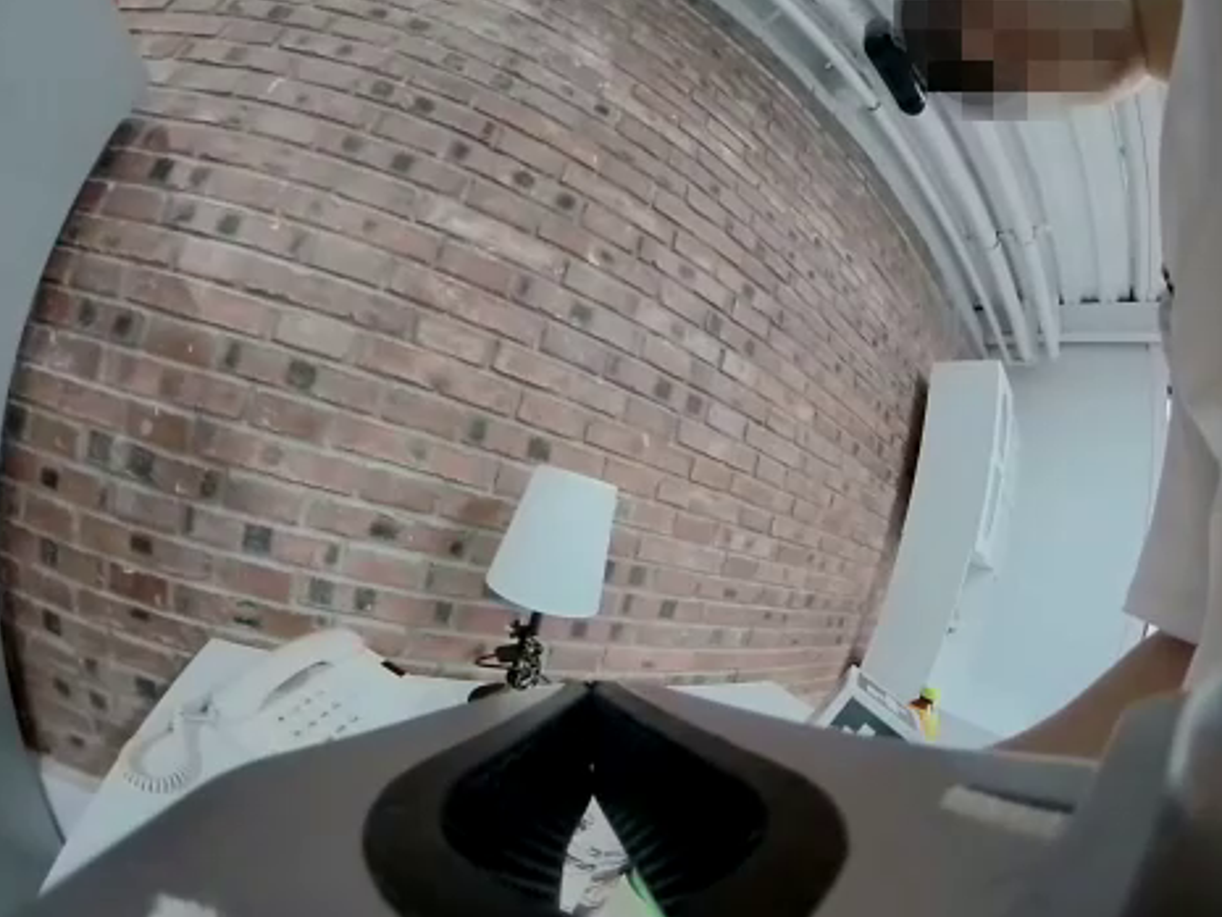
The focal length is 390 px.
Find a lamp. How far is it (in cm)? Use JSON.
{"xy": [550, 542], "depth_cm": 48.0}
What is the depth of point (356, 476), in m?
0.509
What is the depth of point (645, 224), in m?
0.661
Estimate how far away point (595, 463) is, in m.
0.682
